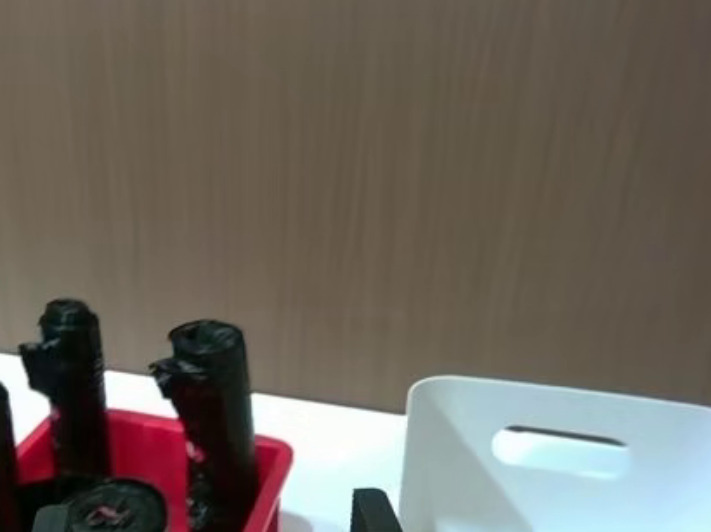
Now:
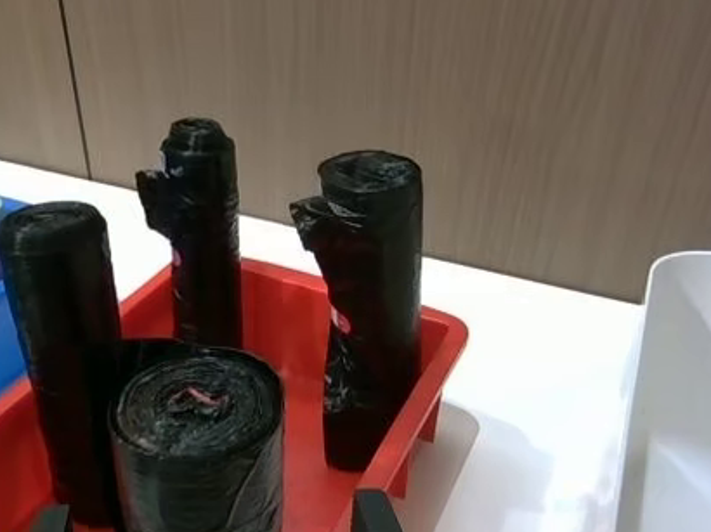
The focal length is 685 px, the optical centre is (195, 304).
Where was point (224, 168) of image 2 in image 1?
[92, 338]
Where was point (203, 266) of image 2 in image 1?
[78, 418]
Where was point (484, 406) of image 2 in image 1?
[313, 511]
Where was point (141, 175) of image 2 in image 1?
[23, 347]
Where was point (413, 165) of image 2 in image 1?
[237, 330]
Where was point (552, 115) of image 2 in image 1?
[335, 278]
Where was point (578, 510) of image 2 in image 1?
out of view
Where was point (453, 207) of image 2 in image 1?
[272, 351]
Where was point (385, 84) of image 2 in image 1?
[210, 257]
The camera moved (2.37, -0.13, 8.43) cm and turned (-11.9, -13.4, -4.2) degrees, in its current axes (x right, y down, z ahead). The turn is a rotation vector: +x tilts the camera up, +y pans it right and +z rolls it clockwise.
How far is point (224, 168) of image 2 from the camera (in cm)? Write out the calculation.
Match in image 1: (92, 338)
Lens distortion: small
Without the rotation = (92, 338) rotated by (11.9, 13.4, 4.2) degrees = (256, 193)
Shift in x = 256 − 224 = 32 px
Pixels from centre = 256 − 195 = 61 px
Depth = (focal length × move right − pixels from centre × move ahead) ÷ shift = (685 × 2.37 − 61 × 8.43) ÷ 32 = (1623.45 − 514.23) ÷ 32 = 1109.22 ÷ 32 = 34.7 cm
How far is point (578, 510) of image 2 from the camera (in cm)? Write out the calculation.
Match in image 1: out of view, so can't triangulate
Depth ≈ 33.5 cm
